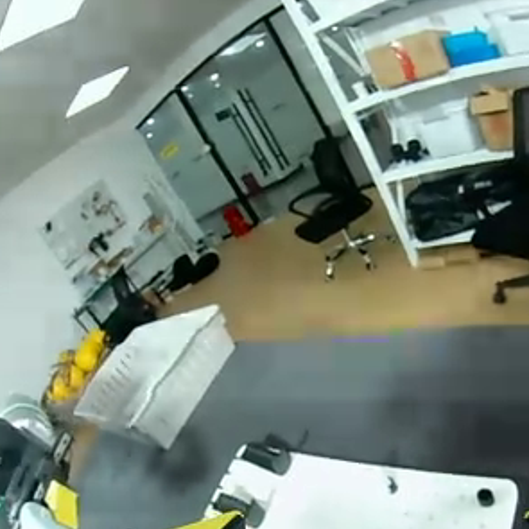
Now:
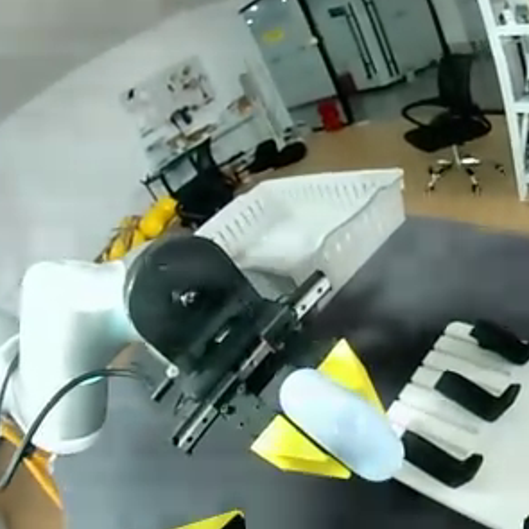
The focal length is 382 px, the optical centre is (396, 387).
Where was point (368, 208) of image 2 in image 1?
[190, 352]
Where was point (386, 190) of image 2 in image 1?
[204, 331]
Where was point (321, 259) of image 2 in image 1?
[159, 405]
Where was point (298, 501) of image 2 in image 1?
out of view
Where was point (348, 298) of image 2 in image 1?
[186, 434]
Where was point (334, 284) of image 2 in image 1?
[175, 424]
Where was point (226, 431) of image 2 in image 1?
out of view
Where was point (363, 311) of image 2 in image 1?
[193, 445]
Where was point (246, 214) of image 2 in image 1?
[125, 363]
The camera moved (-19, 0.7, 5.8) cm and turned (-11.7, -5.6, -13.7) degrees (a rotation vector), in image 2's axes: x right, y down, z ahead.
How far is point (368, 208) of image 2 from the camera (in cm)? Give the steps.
Same point in image 1: (190, 352)
Lens distortion: too large to triangulate
Depth ≈ 44.9 cm
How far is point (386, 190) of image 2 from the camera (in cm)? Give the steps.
Same point in image 1: (204, 331)
Lens distortion: too large to triangulate
Depth ≈ 46.4 cm
